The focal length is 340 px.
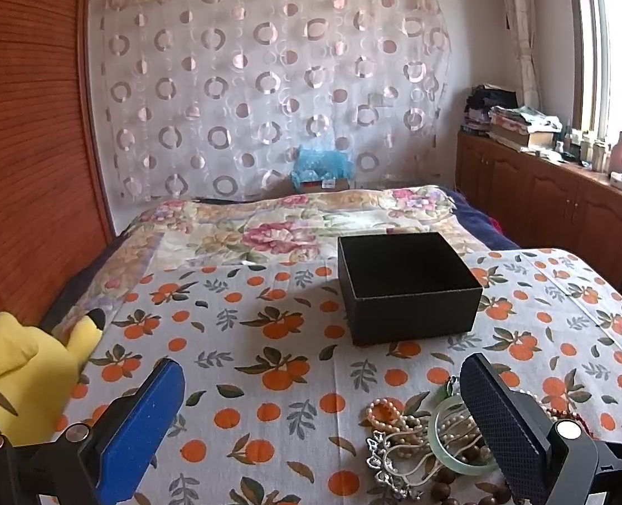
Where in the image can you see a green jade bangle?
[458, 452]

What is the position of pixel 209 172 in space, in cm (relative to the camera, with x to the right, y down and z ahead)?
(-65.9, -51.9, 212.4)

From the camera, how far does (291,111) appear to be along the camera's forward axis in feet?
6.69

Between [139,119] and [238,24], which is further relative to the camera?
[139,119]

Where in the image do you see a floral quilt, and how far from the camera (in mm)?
(296, 217), 1389 mm

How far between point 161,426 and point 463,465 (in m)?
0.20

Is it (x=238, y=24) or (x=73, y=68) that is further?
(x=238, y=24)

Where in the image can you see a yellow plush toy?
(12, 386)

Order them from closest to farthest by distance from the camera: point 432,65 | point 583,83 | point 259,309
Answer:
point 259,309, point 583,83, point 432,65

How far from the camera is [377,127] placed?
2.11 meters

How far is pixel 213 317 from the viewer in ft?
1.21

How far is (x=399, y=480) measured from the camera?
0.19 meters

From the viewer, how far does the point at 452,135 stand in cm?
217.3

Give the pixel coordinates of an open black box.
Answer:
(408, 287)

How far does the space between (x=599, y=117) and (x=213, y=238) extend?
2.23 meters

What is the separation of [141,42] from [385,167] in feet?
6.00

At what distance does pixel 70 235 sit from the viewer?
0.95m

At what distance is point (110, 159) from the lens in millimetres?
1969

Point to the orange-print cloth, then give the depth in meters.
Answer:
(268, 386), 0.282 meters

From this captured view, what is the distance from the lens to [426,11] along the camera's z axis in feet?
5.78

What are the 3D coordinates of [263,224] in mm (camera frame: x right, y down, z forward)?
(-186, -110, 1345)

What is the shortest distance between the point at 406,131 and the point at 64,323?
213.7cm
